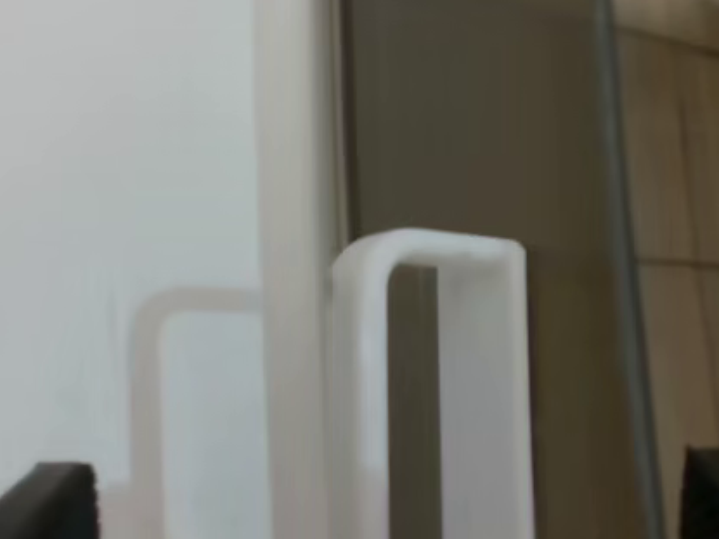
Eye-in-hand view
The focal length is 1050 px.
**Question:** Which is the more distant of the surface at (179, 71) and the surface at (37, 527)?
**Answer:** The surface at (179, 71)

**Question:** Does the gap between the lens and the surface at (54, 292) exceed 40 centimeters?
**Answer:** No

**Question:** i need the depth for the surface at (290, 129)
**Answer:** 23.2 centimeters

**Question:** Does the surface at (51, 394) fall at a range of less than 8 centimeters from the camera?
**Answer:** No

